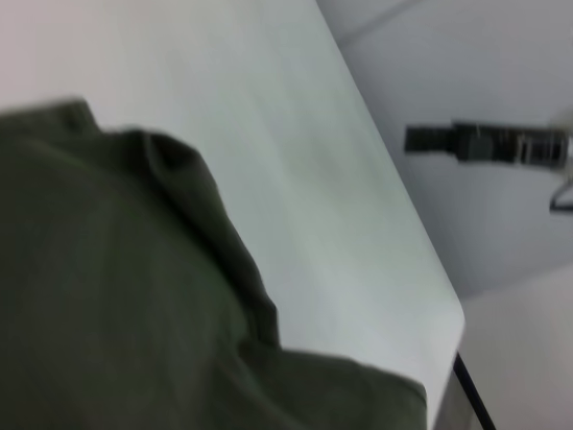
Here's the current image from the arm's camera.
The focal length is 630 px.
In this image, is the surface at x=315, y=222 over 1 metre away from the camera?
No

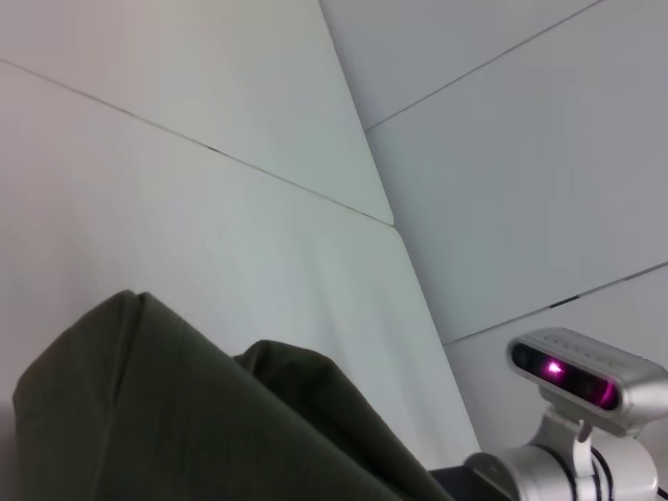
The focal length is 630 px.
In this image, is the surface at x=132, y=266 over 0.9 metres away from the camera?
No

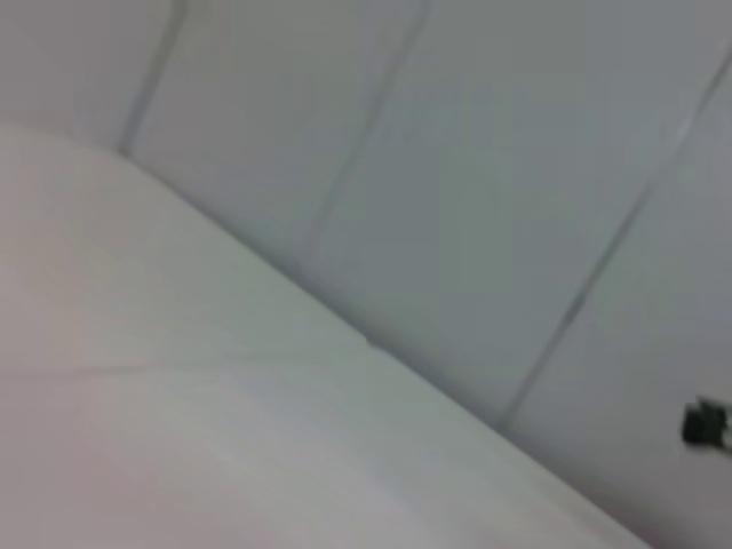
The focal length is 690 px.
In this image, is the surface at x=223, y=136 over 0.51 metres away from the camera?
Yes

